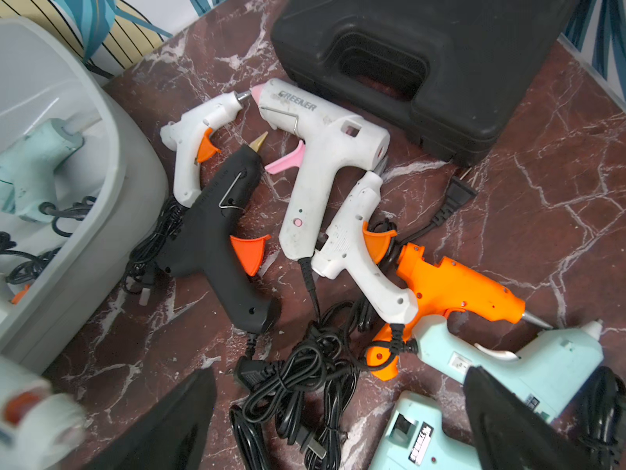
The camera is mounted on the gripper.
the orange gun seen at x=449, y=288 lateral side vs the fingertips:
Right.
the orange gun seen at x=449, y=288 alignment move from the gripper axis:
4 inches to the right / 2 inches down.
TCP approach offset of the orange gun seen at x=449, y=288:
5 inches.
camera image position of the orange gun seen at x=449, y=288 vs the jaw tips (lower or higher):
Higher.
